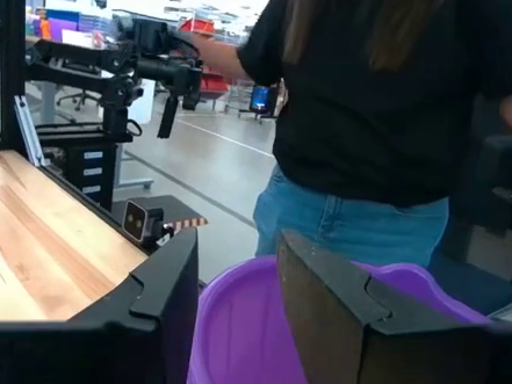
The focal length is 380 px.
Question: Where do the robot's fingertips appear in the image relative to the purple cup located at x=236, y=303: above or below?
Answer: Above

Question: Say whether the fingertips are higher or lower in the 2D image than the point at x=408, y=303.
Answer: Higher

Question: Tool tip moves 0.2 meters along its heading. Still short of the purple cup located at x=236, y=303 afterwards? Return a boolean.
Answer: False

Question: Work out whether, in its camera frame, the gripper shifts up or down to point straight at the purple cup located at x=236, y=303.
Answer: Down

